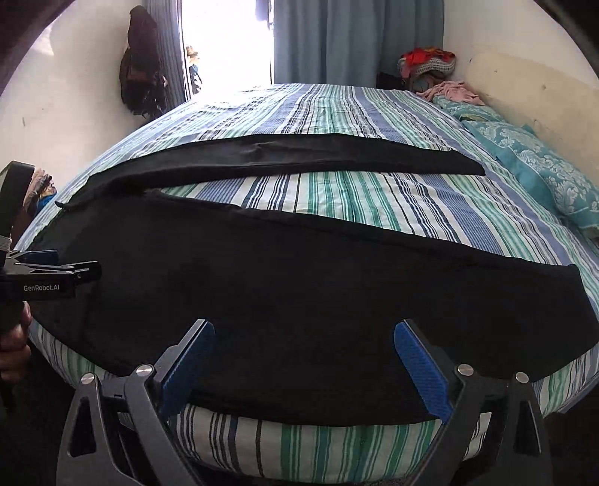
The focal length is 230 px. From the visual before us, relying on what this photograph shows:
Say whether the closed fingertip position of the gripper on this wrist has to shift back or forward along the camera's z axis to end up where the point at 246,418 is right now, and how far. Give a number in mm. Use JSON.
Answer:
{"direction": "back", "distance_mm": 24}

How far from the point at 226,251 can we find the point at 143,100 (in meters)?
2.549

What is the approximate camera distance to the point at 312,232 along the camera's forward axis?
0.198m

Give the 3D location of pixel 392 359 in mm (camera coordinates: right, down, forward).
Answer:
(54, 61, 121)

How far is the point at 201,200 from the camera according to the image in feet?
0.761

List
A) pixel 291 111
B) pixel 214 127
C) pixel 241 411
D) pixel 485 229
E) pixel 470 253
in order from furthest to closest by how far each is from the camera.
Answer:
pixel 291 111 → pixel 214 127 → pixel 485 229 → pixel 470 253 → pixel 241 411

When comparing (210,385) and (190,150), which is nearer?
(210,385)

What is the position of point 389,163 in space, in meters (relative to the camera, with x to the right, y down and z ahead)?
(0.140, -0.153, 0.332)

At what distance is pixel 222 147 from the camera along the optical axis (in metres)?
0.377

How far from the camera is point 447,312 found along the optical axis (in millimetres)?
143

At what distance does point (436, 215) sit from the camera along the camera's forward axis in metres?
0.239

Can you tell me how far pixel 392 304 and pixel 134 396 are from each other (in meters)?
0.153

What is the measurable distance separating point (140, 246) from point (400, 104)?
1.176m

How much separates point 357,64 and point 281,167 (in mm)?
2100

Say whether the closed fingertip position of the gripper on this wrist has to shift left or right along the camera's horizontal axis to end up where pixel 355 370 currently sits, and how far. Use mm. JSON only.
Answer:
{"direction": "right", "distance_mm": 29}

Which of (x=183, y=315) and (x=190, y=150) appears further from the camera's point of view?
(x=190, y=150)

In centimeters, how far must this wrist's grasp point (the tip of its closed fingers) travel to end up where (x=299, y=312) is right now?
1.8

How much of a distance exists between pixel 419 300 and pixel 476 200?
10.00 inches

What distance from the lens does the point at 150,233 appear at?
0.199 m

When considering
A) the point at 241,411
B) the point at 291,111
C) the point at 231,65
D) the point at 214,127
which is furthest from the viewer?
the point at 231,65

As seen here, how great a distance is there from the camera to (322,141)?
389mm

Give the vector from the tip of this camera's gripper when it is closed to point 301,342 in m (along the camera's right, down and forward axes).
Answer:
(-0.002, 0.015, 0.003)

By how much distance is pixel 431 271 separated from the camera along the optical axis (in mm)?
170

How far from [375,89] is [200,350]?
163.2 cm

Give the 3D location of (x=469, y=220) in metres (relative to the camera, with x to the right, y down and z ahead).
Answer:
(0.211, -0.047, 0.234)

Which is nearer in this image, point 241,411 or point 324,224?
point 241,411

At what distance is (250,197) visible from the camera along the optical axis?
0.822 feet
